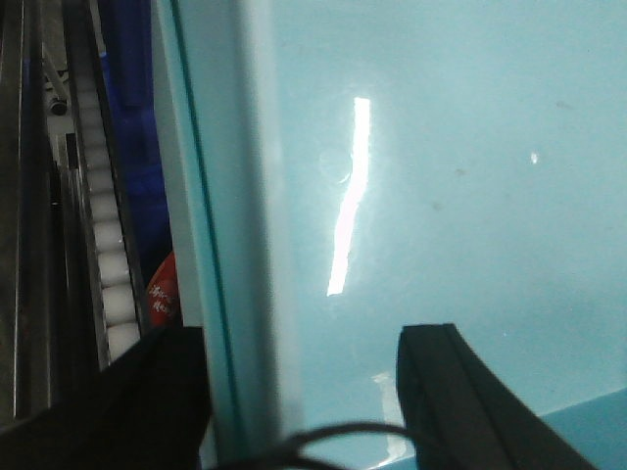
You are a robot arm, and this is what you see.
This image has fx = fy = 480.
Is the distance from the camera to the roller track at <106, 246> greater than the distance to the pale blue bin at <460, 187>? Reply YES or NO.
YES.
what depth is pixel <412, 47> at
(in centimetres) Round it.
20 centimetres.
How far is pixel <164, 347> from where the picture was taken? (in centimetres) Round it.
Estimated at 9 centimetres.
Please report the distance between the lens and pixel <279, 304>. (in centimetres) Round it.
8 centimetres.
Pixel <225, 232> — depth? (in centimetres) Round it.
Approximately 9 centimetres.
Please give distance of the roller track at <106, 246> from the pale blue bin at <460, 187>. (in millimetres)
Roughly 317 millimetres in a straight line.
